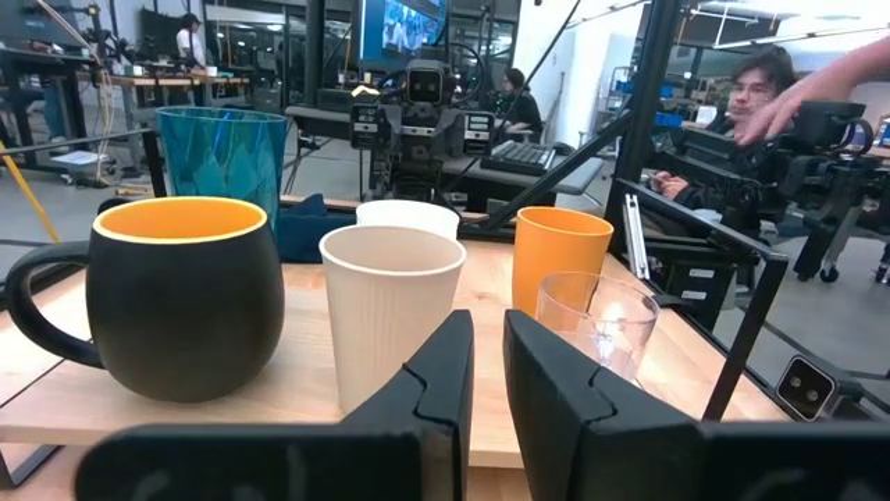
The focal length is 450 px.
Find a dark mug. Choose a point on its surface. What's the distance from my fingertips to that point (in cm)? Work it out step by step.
Where the fingertips would meet: pixel (490, 333), depth ≈ 11.0 cm
Dark mug: pixel (177, 255), depth ≈ 22.2 cm
Forward = object depth - fingertip depth = 22.2 - 11.0 = 11.2 cm
Right of the fingertips ≈ -14.5 cm
Down from the fingertips ≈ -1.9 cm
Total distance = √(forward² + right² + down²) = √(11.2² + (-14.5)² + (-1.9)²) = 18.4 cm
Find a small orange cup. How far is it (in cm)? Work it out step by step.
Pixel: (563, 237)
Edge pixels: (515, 258), (600, 269)
Span in the image = √((600 - 515)² + (269 - 258)²) = 86 px
Physical span ≈ 6.9 cm
Depth = focal length × physical span / span in the image = 450 × 6.9 / 86 = 36.1 cm
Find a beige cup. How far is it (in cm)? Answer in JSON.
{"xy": [394, 280], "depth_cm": 22.5}
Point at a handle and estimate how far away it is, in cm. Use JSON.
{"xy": [60, 343], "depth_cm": 25.3}
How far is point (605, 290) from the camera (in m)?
0.32
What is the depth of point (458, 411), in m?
0.06
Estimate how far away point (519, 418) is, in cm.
9.1
